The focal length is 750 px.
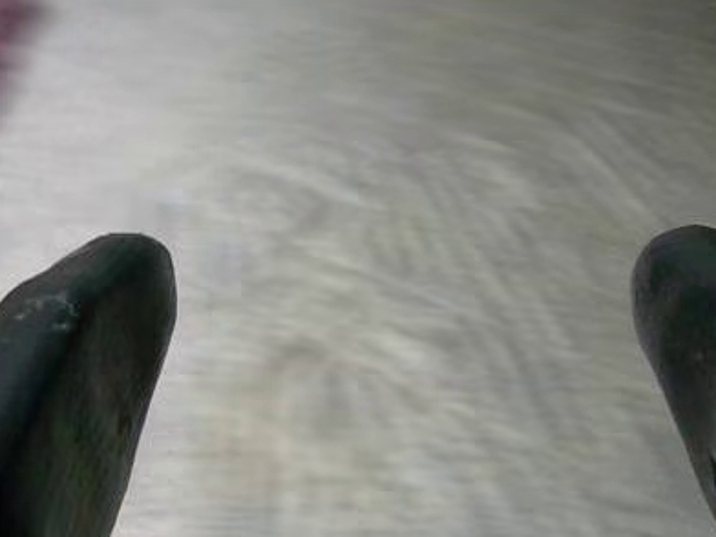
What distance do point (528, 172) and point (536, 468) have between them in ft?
1.21

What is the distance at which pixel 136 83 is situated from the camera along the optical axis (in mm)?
922

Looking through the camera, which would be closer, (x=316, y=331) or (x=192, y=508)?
(x=192, y=508)

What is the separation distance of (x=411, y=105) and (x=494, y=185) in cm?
18.4

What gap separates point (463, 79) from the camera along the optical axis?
939 mm

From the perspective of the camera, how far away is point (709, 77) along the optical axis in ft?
3.15

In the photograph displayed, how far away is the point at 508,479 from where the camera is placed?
1.628ft

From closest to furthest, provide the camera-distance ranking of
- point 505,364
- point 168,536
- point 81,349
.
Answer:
point 81,349 < point 168,536 < point 505,364

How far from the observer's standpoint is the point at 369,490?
490 millimetres

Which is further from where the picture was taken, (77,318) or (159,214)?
(159,214)

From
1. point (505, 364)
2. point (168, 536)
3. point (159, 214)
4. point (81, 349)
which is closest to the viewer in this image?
point (81, 349)

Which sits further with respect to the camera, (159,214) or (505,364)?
(159,214)

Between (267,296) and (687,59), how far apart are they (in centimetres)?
71.6

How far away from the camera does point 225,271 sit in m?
0.66

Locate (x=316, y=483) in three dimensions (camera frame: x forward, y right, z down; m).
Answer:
(0.493, -0.027, 0.140)

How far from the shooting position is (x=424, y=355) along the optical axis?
58.1cm

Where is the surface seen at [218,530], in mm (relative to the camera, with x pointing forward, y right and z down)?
(467, -86, 161)

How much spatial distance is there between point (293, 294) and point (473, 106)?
387 mm

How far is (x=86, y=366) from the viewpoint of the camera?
7.4cm

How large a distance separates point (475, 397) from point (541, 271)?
16.3 cm

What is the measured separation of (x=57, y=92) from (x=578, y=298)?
66.7 cm

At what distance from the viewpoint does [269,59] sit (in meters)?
0.98

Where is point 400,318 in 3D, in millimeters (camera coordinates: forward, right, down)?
(612, 35, 41)
